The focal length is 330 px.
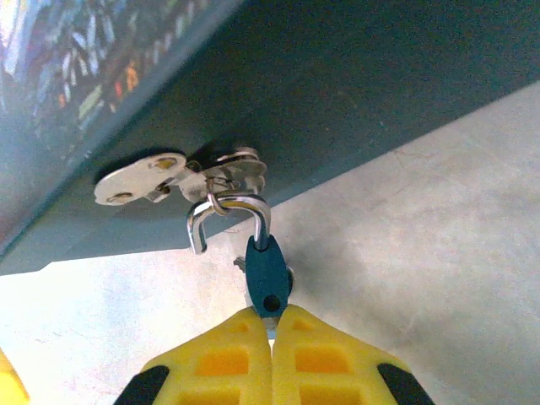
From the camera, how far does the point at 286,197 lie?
0.373 ft

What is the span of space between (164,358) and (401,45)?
0.071 metres

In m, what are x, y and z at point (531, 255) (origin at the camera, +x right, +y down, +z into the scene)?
(0.059, 0.012, 0.073)

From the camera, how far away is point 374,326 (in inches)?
3.77

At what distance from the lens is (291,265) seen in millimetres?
115

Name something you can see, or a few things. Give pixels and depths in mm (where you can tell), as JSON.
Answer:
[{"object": "small teal padlock", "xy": [268, 269], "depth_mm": 95}, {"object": "key", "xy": [271, 331]}]

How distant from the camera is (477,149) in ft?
0.264

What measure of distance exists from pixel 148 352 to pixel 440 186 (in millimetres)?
161

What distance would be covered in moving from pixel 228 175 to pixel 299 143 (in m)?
0.018

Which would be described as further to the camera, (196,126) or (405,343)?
(405,343)

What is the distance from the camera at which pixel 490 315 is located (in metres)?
0.078

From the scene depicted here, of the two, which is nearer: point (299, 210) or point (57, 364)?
point (299, 210)

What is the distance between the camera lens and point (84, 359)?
22.4 centimetres

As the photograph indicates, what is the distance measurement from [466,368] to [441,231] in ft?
0.111

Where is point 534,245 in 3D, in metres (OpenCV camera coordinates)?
(0.060, 0.009, 0.073)

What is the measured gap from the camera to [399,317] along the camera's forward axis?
3.60 inches

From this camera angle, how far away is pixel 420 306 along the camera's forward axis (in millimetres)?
88

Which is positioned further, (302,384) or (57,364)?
(57,364)
